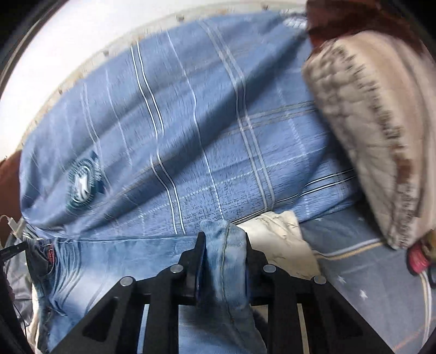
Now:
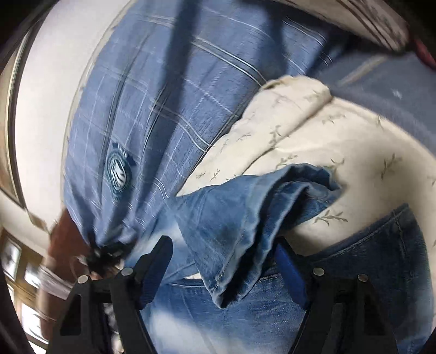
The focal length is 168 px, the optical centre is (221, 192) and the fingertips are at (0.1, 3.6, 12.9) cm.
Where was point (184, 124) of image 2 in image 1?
[173, 197]
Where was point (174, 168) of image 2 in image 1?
[140, 228]
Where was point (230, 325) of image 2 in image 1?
out of view
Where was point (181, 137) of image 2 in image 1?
[162, 206]
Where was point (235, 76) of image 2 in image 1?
[251, 191]
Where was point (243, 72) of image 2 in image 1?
[260, 193]
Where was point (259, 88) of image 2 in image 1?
[262, 213]
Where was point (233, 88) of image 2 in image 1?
[241, 203]
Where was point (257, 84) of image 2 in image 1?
[264, 211]
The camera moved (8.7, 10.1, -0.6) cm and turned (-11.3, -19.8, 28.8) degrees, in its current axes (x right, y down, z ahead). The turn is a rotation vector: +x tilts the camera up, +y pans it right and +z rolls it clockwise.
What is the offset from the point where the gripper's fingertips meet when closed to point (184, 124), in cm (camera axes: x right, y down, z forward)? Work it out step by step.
Same point in image 1: (173, 197)
Lens distortion: too large to triangulate
Depth ≈ 30.1 cm
Right of the camera ≈ -7.1 cm
Down from the camera ≈ -13.1 cm
Offset = (right, down, depth) − fingertips = (-7.1, -13.1, 30.1) − (0.1, 3.6, 12.9) = (-7.2, -16.7, 17.2) cm
If I closed now, would that point be between the fingertips? no
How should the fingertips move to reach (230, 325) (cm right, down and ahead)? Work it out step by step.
Same point in image 1: out of view, so can't triangulate
Depth ≈ 11.6 cm
Right of the camera ≈ 0.8 cm
Down from the camera ≈ 12.0 cm
Offset = (right, down, depth) − fingertips = (0.8, 12.0, 11.6) − (0.1, 3.6, 12.9) = (0.7, 8.4, -1.3) cm
If I closed now, would that point be between the fingertips? no
